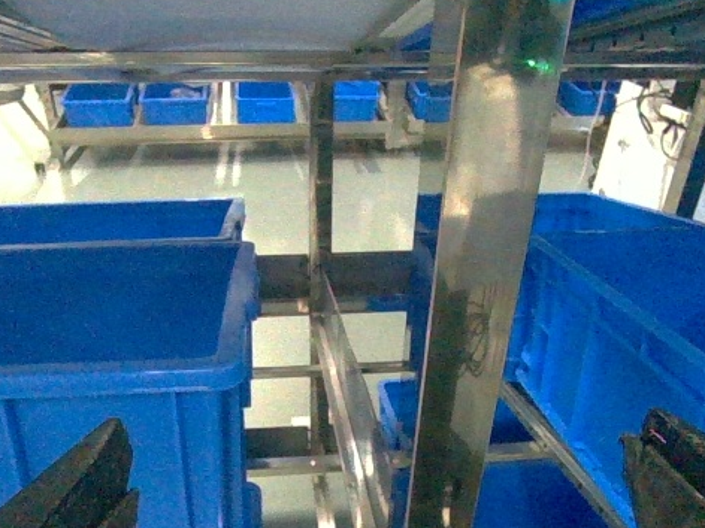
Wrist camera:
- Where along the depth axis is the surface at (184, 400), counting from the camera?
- Somewhere near 0.359 meters.
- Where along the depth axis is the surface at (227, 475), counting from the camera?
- Somewhere near 0.398 meters.
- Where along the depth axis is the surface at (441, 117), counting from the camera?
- Somewhere near 0.224 meters.
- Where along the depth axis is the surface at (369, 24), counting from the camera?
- Somewhere near 0.389 meters.
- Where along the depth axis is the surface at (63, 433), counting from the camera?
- Somewhere near 0.356 meters.
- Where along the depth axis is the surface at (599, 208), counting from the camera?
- Somewhere near 1.066 meters.
